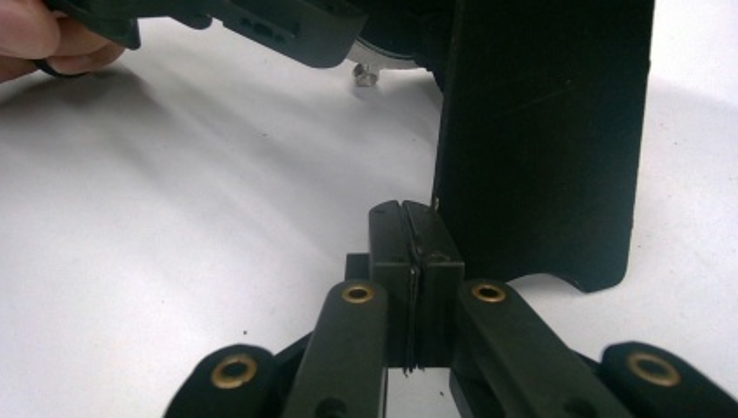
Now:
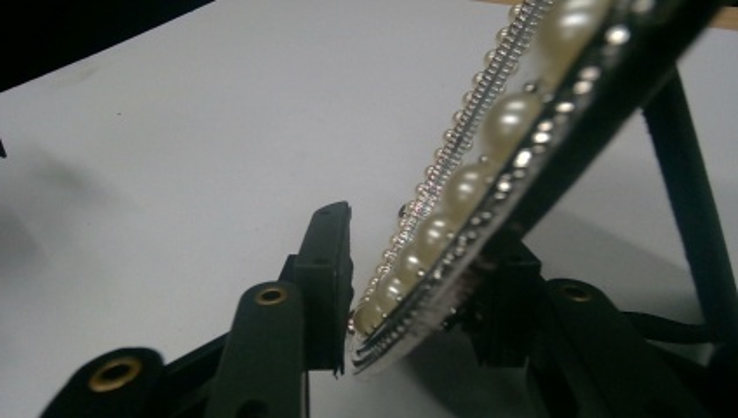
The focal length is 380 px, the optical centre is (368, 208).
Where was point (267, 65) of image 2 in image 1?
out of view
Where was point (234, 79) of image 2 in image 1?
out of view
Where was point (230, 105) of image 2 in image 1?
out of view
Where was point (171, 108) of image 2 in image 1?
out of view
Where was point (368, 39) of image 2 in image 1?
out of view
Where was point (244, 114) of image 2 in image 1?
out of view
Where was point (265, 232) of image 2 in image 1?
[274, 65]
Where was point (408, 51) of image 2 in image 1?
out of view
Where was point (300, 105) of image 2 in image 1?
out of view
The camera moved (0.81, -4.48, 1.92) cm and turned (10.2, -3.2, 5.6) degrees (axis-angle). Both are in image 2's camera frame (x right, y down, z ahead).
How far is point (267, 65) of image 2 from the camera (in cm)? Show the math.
Match in image 1: out of view, so can't triangulate
Depth by eye ≈ 31.2 cm
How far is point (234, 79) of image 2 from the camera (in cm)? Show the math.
Match in image 1: out of view, so can't triangulate
Depth by eye ≈ 30.3 cm
